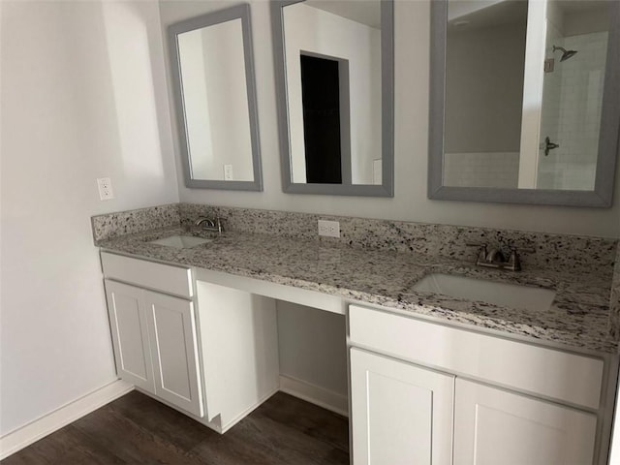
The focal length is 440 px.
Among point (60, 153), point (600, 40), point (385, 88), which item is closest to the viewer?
point (600, 40)

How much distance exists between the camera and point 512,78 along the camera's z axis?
1496 millimetres

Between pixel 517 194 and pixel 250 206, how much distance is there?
1326mm

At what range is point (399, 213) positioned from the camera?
73.3 inches

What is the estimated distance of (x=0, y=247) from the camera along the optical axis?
1.95 meters

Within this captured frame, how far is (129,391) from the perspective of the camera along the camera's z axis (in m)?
2.53

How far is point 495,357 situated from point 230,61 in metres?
1.85

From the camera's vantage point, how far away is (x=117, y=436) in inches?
85.0

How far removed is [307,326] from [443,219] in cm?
93

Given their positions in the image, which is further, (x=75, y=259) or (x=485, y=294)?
(x=75, y=259)

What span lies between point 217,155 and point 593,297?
1.87 metres

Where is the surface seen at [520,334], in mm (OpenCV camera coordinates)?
(538, 261, 1125)

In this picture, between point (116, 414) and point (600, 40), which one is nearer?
point (600, 40)

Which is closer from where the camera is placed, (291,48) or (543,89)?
(543,89)

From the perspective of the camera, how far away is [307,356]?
2.33 metres

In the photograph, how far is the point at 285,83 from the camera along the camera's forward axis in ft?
6.79

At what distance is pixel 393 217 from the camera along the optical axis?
1.88 m

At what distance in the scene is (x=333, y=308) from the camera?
4.95 feet

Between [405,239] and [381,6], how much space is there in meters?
0.93

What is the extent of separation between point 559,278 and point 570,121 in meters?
0.51

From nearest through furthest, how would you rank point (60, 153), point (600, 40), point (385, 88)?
point (600, 40) < point (385, 88) < point (60, 153)

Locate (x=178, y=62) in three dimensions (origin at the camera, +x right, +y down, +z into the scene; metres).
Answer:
(-0.73, -0.94, 2.45)

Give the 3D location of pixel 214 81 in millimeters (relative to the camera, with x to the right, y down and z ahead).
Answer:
(-506, -799, 2338)
